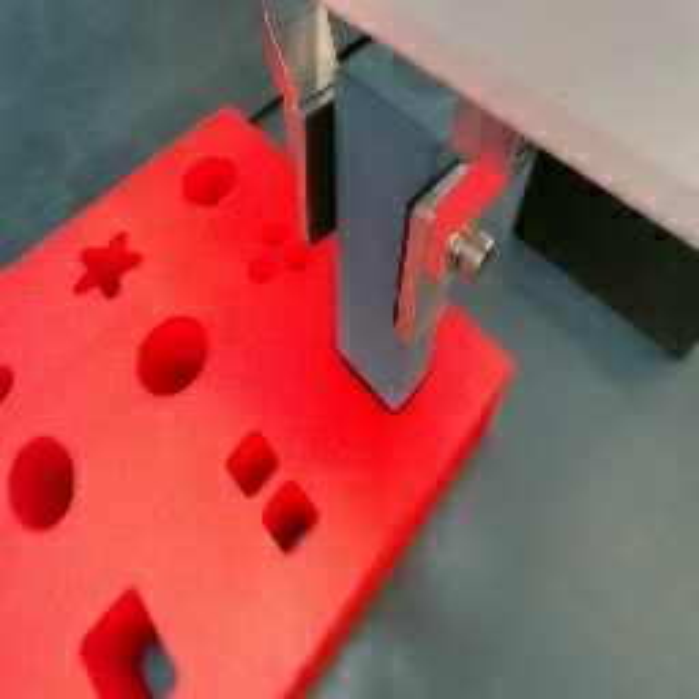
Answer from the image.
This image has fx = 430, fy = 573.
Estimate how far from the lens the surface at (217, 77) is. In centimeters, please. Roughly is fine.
34 centimeters

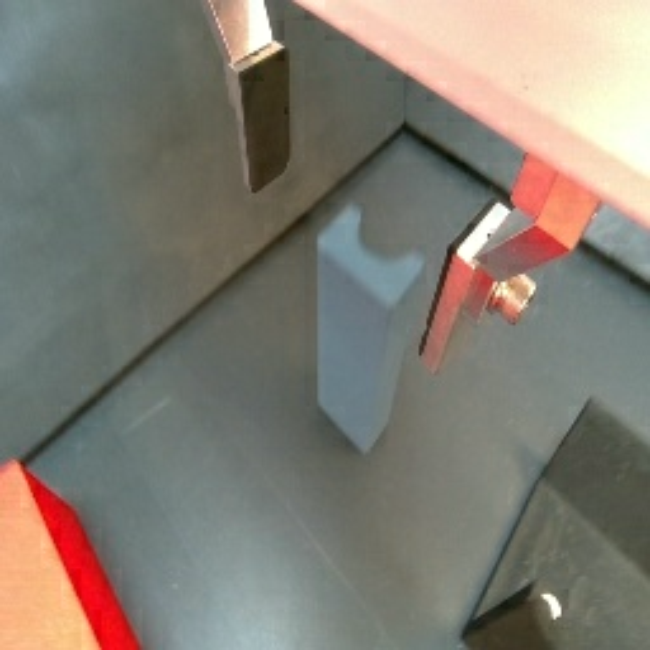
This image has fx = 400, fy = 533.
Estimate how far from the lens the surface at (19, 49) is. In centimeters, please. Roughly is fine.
21 centimeters

